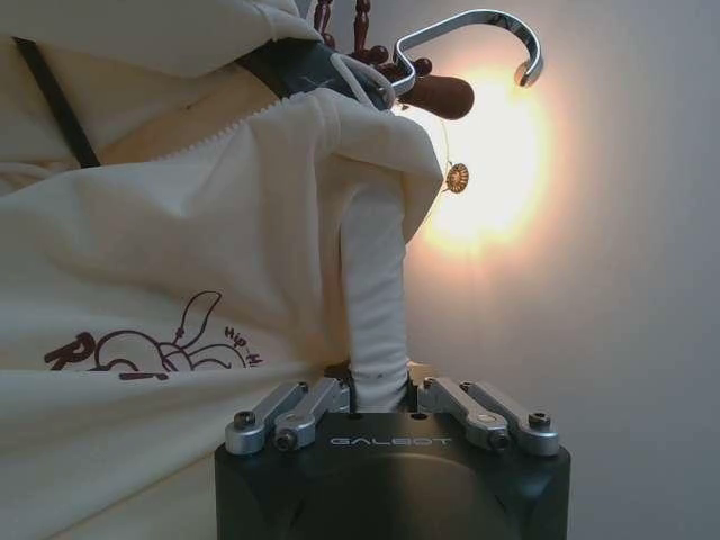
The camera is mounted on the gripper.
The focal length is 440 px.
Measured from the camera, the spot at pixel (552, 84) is 94.0 cm away.
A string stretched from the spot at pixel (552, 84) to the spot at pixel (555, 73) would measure 2.4 cm.
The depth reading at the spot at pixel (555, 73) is 93.8 cm.
